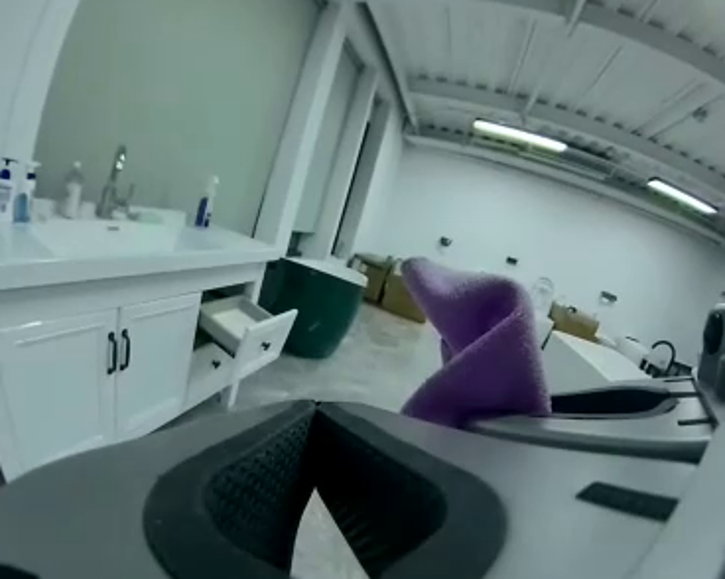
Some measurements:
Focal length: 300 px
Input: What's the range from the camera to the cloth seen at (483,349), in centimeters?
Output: 13.0 cm.
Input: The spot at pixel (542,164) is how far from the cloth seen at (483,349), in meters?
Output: Best guess: 4.962 m.
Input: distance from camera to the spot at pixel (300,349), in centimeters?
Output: Its depth is about 190.5 cm.
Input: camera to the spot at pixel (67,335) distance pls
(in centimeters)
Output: Maybe 44.6 cm.
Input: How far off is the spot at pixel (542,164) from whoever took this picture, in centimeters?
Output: Close to 392.9 cm.
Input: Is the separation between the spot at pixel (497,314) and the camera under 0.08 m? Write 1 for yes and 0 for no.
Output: 0
